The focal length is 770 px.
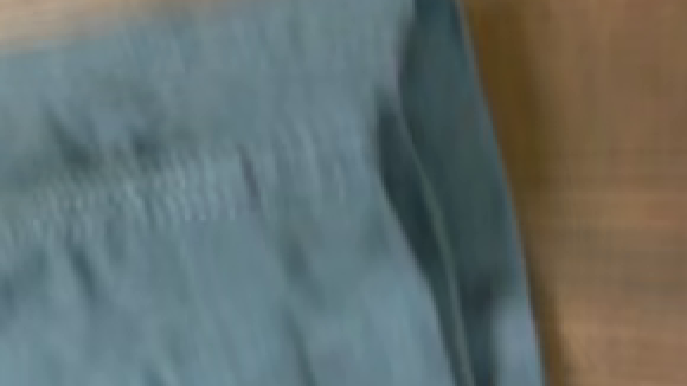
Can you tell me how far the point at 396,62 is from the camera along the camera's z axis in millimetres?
165

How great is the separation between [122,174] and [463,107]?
0.257 feet

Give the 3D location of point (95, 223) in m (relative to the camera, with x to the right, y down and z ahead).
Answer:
(-0.059, 0.007, 0.178)

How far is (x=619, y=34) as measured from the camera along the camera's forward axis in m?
0.15

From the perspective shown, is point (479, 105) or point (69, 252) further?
point (69, 252)

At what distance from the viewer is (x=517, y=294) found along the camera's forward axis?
0.15m

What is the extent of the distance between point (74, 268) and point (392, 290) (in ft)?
0.25

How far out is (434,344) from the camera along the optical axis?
15.6cm

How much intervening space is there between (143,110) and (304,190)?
0.150 ft

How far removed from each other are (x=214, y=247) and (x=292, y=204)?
0.81 inches

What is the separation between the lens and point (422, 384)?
15.6cm

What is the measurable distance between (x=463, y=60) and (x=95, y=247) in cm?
9.2

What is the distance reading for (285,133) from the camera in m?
0.17

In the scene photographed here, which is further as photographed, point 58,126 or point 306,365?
point 58,126

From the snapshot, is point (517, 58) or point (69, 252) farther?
point (69, 252)

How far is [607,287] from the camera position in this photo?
14.9cm

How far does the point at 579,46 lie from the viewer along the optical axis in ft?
0.51

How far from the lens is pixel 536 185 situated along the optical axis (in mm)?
155

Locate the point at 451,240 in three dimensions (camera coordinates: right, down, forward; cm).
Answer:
(2.0, 0.9, 15.8)

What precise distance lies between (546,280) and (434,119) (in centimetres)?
3.7

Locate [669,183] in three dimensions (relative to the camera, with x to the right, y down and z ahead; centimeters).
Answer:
(5.5, -0.2, 14.9)
